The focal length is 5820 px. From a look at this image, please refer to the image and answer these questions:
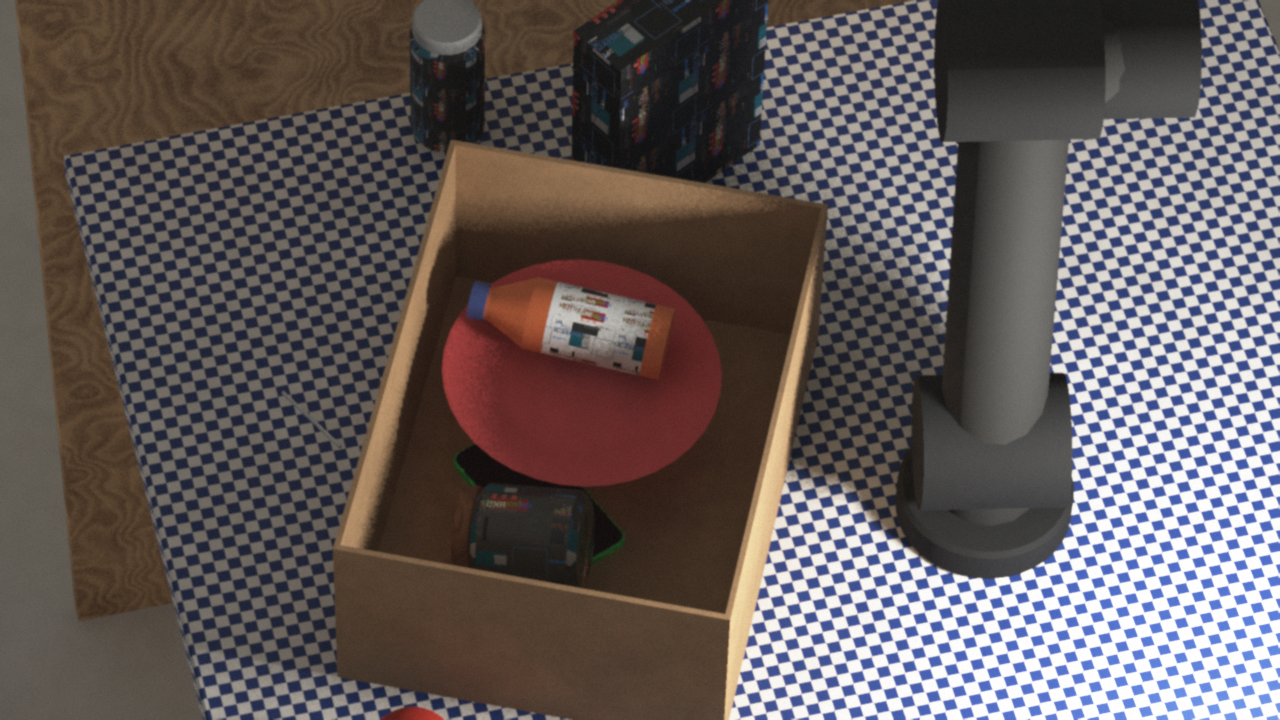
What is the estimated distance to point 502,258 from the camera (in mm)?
4649

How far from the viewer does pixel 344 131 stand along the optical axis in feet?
15.655

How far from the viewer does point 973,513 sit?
14.746 feet

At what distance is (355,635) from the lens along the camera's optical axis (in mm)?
4398

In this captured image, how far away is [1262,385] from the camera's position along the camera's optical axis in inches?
182.48

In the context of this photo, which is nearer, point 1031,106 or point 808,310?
point 1031,106

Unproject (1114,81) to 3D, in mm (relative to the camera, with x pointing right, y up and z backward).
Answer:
(346, 203, -4247)

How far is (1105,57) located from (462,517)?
0.620 meters

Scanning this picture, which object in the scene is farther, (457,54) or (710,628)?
(457,54)

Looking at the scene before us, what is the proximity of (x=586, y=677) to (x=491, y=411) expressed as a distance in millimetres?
245

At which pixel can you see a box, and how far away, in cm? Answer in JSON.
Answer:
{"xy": [669, 86], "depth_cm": 460.1}

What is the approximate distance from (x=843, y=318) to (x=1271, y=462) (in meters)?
0.362

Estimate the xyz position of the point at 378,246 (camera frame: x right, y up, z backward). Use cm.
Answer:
(-21.1, 9.2, -470.0)

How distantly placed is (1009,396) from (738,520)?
266 mm

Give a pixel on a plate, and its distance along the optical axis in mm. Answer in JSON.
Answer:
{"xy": [582, 400], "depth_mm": 4520}

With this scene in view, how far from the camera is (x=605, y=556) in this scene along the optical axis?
177.74 inches

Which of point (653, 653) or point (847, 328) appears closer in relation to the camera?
point (653, 653)

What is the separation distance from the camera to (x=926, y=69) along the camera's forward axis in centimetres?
482.5

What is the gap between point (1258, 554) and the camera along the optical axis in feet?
14.881
